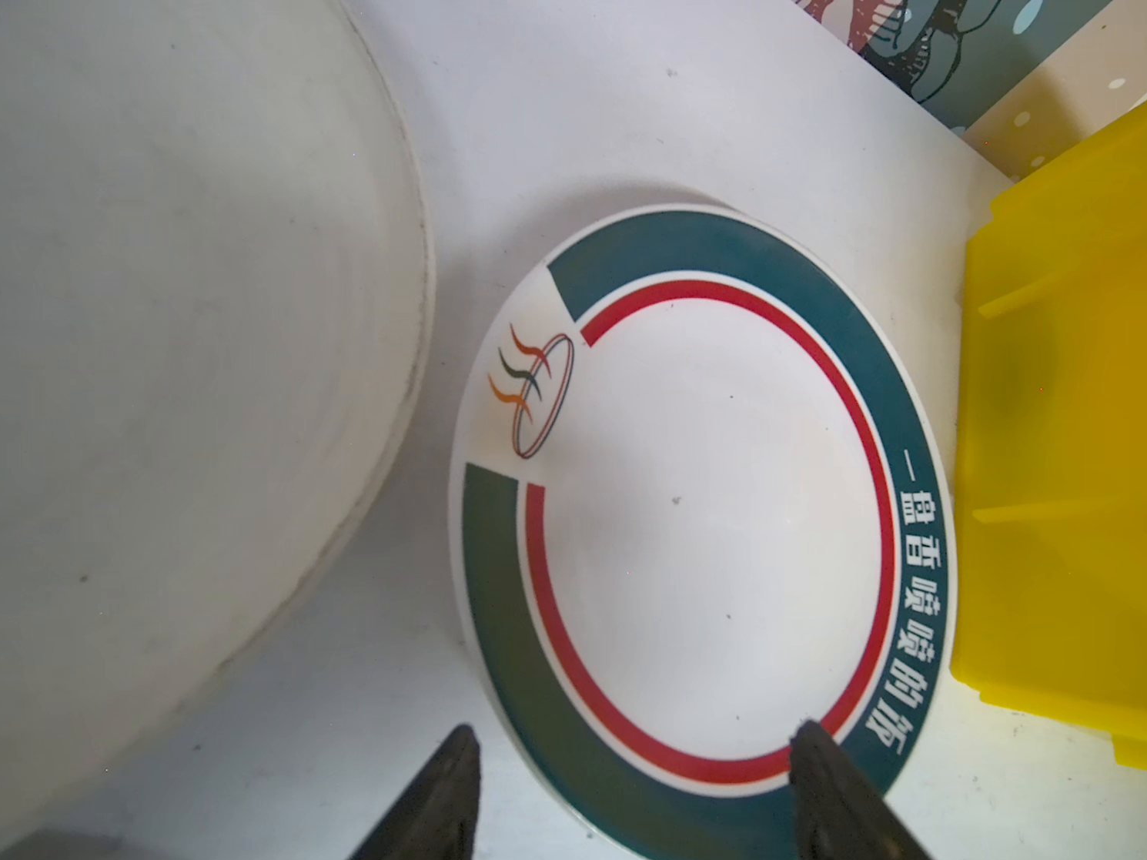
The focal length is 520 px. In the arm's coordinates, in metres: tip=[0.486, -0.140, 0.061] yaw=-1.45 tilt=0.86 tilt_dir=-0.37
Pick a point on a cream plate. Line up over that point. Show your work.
Cream plate: at (137, 360)
Where the gripper would land: (562, 719)
Offset right in the image ≈ -0.091 m
Offset up in the image ≈ 0.070 m
Image right, in the arm's axes = (cos(yaw), sin(yaw)) = (cos(-1.45), sin(-1.45)) = (0.121, -0.993)
Image up, in the arm's axes = (-sin(yaw), cos(yaw)) = (0.993, 0.121)
Move = offset right · image right + offset up · image up = -0.091 · (0.121, -0.993) + 0.070 · (0.993, 0.121) = (0.058, 0.099) m
Target = tip + move = (0.486, -0.140) + (0.058, 0.099) = (0.544, -0.041) m
Length of the move = √(0.058² + 0.099²) = 0.115 m
Lined up before the move (within 0.02 m)? 0.115 ≥ 0.02, so no
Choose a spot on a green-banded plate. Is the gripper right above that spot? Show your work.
Green-banded plate: at (697, 520)
Where the gripper would land: (562, 719)
Offset right in the image ≈ 0.049 m
Offset up in the image ≈ 0.047 m
Image right, in the arm's axes = (cos(yaw), sin(yaw)) = (cos(-1.45), sin(-1.45)) = (0.121, -0.993)
Image up, in the arm's axes = (-sin(yaw), cos(yaw)) = (0.993, 0.121)
Move = offset right · image right + offset up · image up = 0.049 · (0.121, -0.993) + 0.047 · (0.993, 0.121) = (0.053, -0.043) m
Target = tip + move = (0.486, -0.140) + (0.053, -0.043) = (0.539, -0.183) m
Length of the move = √(0.053² + (-0.043)²) = 0.068 m
Lined up (within 0.02 m)? 0.068 ≥ 0.02, so no
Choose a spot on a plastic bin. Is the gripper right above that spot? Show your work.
Plastic bin: at (1138, 440)
Where the gripper would land: (562, 719)
Offset right in the image ≈ 0.179 m
Offset up in the image ≈ 0.071 m
Image right, in the arm's axes = (cos(yaw), sin(yaw)) = (cos(-1.45), sin(-1.45)) = (0.121, -0.993)
Image up, in the arm's axes = (-sin(yaw), cos(yaw)) = (0.993, 0.121)
Move = offset right · image right + offset up · image up = 0.179 · (0.121, -0.993) + 0.071 · (0.993, 0.121) = (0.092, -0.169) m
Target = tip + move = (0.486, -0.140) + (0.092, -0.169) = (0.578, -0.309) m
Length of the move = √(0.092² + (-0.169)²) = 0.192 m
Lined up (within 0.02 m)? 0.192 ≥ 0.02, so no
